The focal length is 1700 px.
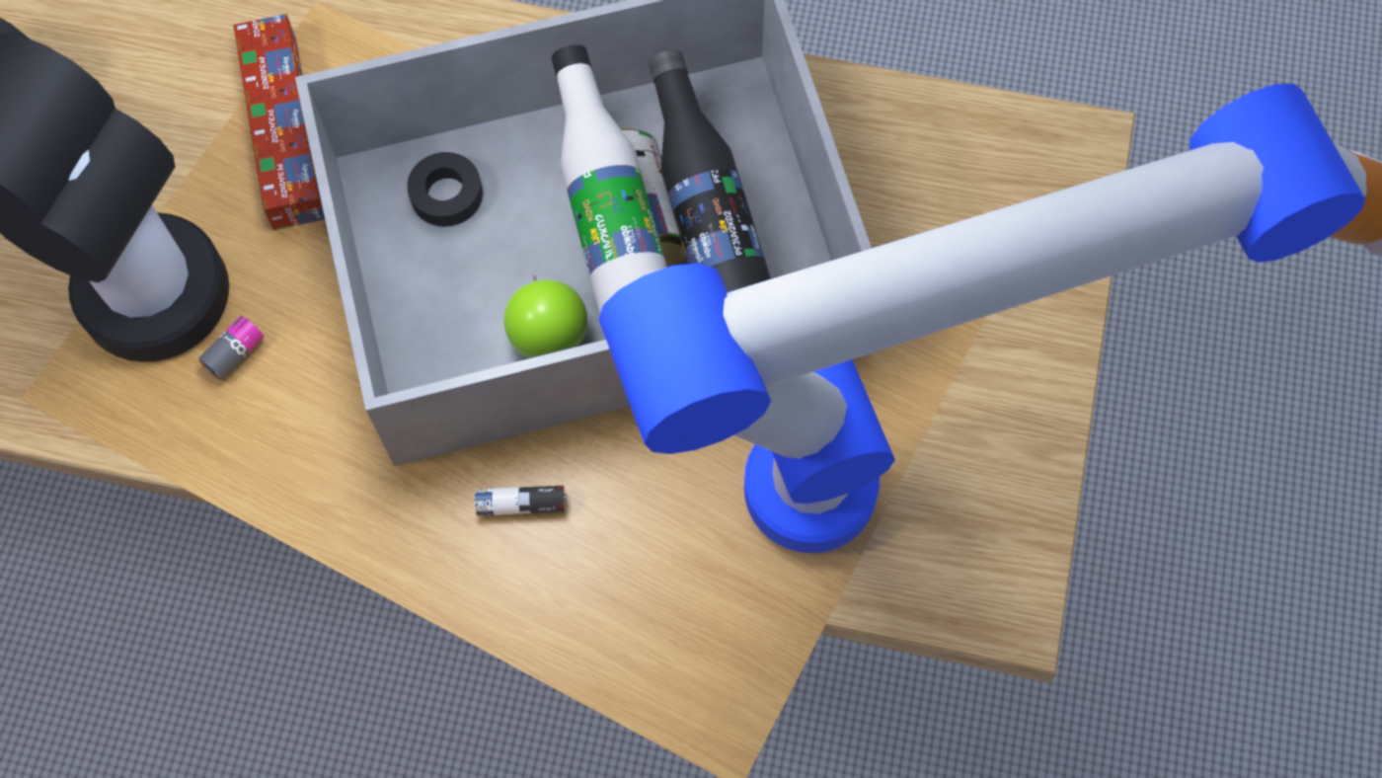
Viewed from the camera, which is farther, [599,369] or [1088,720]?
[1088,720]

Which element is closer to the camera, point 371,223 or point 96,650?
point 371,223

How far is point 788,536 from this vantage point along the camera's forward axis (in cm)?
130.5

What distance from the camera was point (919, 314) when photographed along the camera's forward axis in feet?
3.399

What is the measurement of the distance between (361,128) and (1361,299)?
1374 millimetres

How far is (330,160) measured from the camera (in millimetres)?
1401

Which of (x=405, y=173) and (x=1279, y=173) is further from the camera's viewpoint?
(x=405, y=173)

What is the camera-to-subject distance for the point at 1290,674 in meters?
2.006

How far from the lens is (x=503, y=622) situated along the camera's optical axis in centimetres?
131.4

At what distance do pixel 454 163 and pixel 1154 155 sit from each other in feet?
3.863

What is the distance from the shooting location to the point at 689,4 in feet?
4.617

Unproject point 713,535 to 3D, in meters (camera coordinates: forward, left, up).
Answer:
(1.339, -0.018, -0.116)

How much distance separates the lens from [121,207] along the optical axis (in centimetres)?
123.6

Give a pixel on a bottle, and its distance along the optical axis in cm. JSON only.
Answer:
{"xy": [704, 182], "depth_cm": 134.3}

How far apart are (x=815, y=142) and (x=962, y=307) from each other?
363mm

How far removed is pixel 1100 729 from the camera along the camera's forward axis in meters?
1.983

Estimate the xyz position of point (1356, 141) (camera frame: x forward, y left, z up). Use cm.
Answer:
(228.5, -89.6, 33.3)

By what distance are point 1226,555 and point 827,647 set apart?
50.0cm
